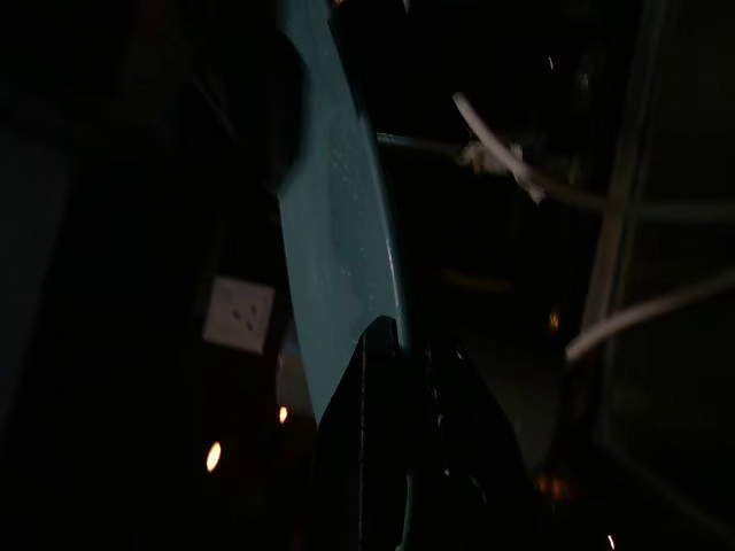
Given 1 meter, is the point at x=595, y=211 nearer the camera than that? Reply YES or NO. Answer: YES
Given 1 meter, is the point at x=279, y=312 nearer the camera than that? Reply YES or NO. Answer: YES
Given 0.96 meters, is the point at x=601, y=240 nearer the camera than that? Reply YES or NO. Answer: YES
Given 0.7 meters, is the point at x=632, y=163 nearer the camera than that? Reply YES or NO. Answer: YES
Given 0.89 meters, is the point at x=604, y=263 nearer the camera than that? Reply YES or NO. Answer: YES
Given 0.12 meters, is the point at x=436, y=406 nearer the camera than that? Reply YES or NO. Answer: YES
